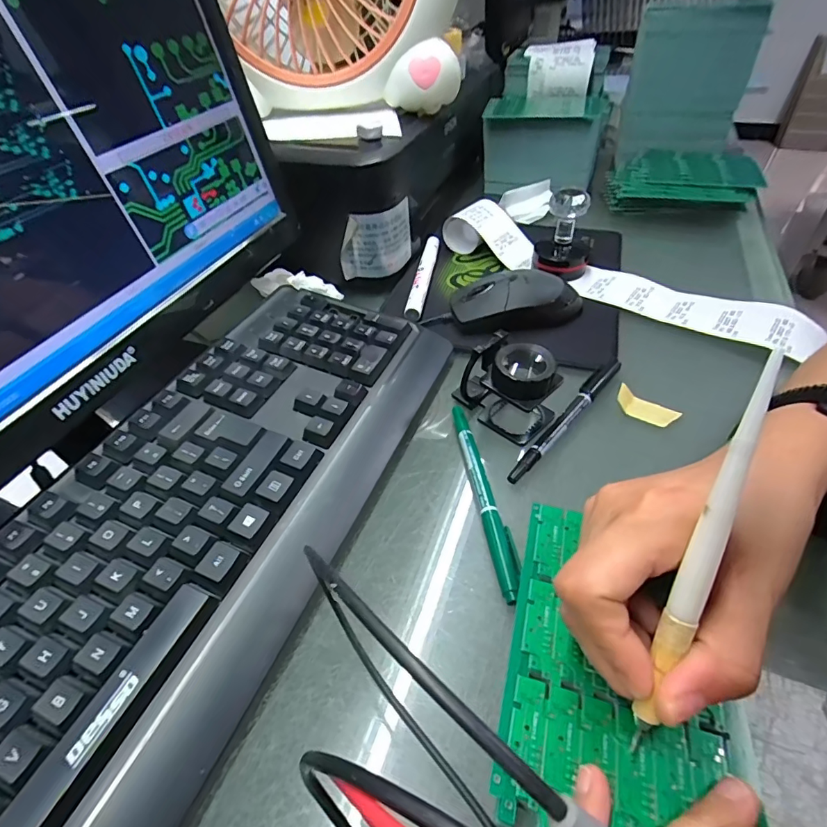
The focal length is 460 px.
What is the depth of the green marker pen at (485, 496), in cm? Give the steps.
Edges: (459, 405), (515, 601)
Physical span across the view ≈ 12.4 cm
Span in pixels = √((515 − 459)² + (601 − 405)²) = 204 px
Distance from the camera = focal length × physical span ÷ span in pixels = 460 × 12.4 ÷ 204 = 28.0 cm
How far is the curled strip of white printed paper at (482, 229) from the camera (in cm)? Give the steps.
Edges: (444, 223), (534, 251)
Physical span across the view ≈ 9.9 cm
Span in pixels = √((534 − 444)² + (251 − 223)²) = 94 px
Distance from the camera = focal length × physical span ÷ span in pixels = 460 × 9.9 ÷ 94 = 48.4 cm
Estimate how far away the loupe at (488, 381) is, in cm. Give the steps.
Edges: (462, 375), (554, 416)
Physical span across the view ≈ 6.9 cm
Span in pixels = √((554 − 462)² + (416 − 375)²) = 101 px
Distance from the camera = focal length × physical span ÷ span in pixels = 460 × 6.9 ÷ 101 = 31.4 cm
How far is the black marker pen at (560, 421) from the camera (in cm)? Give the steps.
Edges: (617, 360), (507, 481)
Physical span across the view ≈ 11.3 cm
Span in pixels = √((617 − 507)² + (481 − 360)²) = 164 px
Distance from the camera = focal length × physical span ÷ span in pixels = 460 × 11.3 ÷ 164 = 31.7 cm
